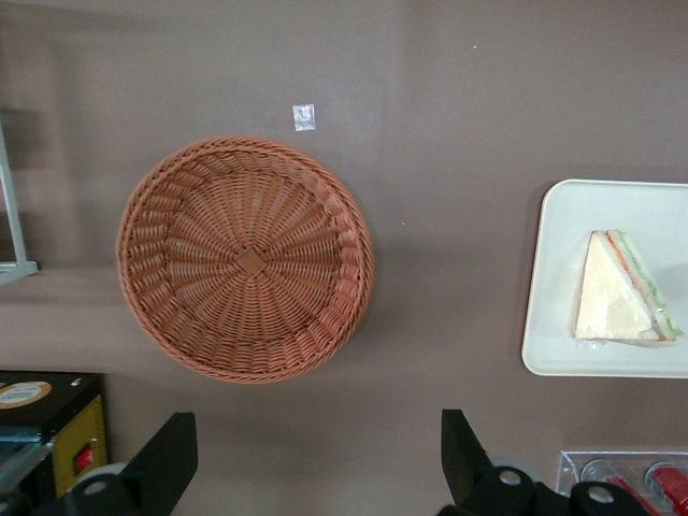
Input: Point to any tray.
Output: column 559, row 323
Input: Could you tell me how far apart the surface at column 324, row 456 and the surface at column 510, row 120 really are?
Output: 20.4 inches
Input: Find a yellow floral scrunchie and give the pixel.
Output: no yellow floral scrunchie visible
